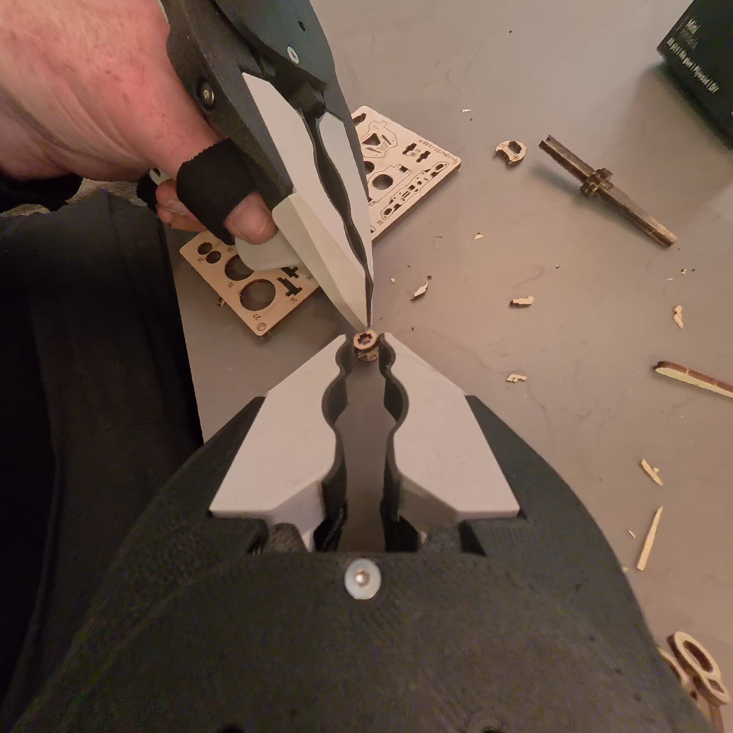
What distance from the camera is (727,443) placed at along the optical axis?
13.5cm

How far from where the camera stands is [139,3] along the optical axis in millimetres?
111

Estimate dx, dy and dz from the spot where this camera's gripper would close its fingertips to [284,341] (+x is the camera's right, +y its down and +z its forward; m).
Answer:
(-0.047, 0.001, 0.023)

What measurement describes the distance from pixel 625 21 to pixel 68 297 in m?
0.441

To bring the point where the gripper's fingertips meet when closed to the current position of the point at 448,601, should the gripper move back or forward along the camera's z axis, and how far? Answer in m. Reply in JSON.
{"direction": "back", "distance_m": 0.106}

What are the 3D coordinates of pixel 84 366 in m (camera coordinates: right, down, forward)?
(-0.178, 0.000, 0.194)

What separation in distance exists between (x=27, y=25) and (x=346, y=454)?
0.200 m

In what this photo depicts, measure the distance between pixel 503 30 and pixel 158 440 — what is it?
37.5 cm

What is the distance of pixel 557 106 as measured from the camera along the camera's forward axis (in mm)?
205

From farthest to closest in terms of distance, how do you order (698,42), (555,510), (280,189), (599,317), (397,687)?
1. (698,42)
2. (599,317)
3. (280,189)
4. (555,510)
5. (397,687)

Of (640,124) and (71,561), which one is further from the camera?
(640,124)

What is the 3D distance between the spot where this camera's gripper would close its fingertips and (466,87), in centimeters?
20.9

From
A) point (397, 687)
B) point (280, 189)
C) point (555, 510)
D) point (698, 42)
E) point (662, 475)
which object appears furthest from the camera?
point (698, 42)

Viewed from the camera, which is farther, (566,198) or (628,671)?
(566,198)

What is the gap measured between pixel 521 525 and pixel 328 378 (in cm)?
6.6

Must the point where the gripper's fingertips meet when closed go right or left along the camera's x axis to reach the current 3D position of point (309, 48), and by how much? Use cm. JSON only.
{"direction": "left", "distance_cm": 2.6}

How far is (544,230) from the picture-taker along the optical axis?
0.584 ft

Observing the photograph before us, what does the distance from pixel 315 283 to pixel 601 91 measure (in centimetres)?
23.1

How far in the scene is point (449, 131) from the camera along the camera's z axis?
20.9 centimetres

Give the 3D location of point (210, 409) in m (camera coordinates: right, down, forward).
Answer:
(-0.085, 0.024, 0.167)

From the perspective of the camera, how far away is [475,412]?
89mm

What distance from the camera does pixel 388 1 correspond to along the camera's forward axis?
25.9 centimetres

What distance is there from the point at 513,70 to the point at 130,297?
0.311 m

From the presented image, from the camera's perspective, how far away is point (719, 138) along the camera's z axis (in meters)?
0.182

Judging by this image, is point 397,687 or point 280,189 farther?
point 280,189

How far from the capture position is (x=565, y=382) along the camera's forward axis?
0.151 meters

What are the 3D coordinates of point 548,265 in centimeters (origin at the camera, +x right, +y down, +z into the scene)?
(10.1, -5.6, 17.1)
